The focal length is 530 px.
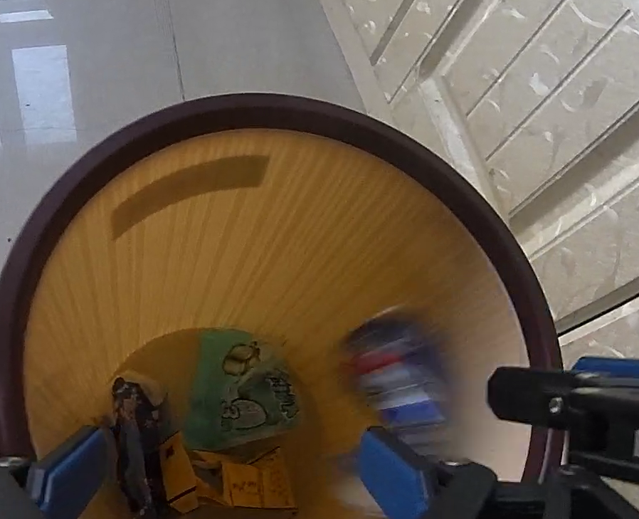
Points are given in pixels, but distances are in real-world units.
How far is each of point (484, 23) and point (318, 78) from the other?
28.5cm

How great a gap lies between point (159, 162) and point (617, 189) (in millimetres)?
287

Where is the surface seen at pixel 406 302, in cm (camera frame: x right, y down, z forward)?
(5.3, 2.5, 31.7)

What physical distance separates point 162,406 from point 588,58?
15.91 inches

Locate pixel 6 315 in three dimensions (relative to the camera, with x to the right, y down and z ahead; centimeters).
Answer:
(-10.8, 1.8, 16.0)

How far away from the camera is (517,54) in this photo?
38.6 cm

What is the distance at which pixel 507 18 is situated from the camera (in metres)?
0.39

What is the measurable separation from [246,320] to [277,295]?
0.04 meters

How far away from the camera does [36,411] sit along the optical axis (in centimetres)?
16.8

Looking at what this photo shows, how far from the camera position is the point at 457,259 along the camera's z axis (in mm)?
280

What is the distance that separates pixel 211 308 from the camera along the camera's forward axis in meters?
0.40

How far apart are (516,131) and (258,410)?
0.980ft

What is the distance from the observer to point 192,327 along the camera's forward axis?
1.328ft

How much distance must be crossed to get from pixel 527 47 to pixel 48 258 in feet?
1.22

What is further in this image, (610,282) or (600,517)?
(610,282)

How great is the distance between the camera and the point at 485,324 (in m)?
0.27

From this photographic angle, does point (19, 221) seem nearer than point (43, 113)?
Yes

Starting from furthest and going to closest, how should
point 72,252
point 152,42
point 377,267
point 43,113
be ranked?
point 152,42, point 43,113, point 377,267, point 72,252

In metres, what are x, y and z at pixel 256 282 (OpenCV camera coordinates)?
(-0.045, 0.017, 0.375)

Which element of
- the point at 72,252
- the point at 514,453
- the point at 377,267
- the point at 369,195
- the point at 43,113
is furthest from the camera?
the point at 43,113

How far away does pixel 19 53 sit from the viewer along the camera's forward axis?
525 millimetres

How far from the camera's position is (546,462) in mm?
214

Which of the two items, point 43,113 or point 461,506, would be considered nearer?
point 461,506
